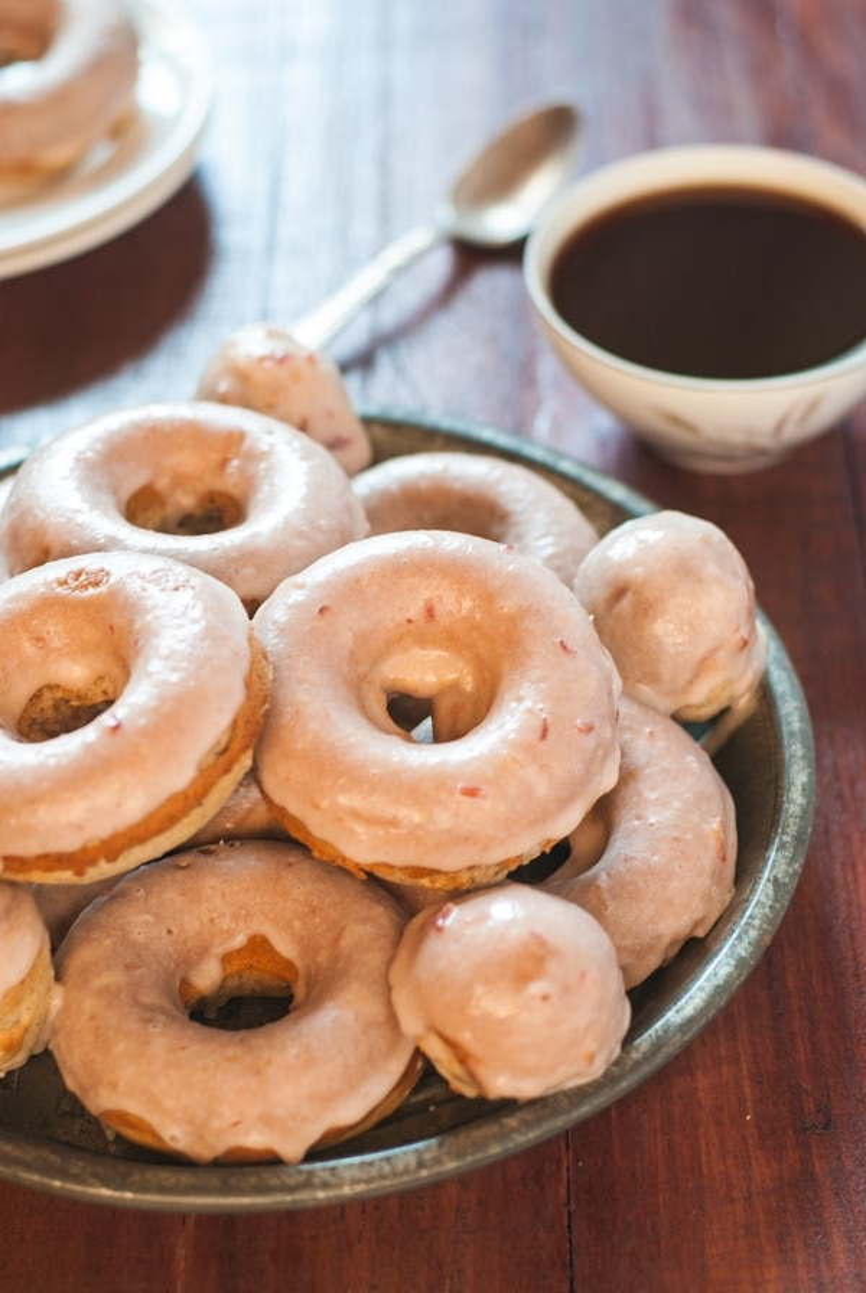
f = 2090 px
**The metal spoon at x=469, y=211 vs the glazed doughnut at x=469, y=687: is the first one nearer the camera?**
nope

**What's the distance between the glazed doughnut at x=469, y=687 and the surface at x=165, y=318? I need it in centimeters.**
My estimate is 24.2 cm.

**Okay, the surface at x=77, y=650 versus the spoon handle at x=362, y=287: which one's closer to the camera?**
Pretty sure it's the surface at x=77, y=650.

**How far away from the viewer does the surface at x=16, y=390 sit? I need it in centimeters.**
It's roughly 60.5 cm from the lens.

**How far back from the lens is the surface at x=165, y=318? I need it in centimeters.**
Estimated at 63.1 cm.

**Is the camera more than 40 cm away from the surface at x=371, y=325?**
yep

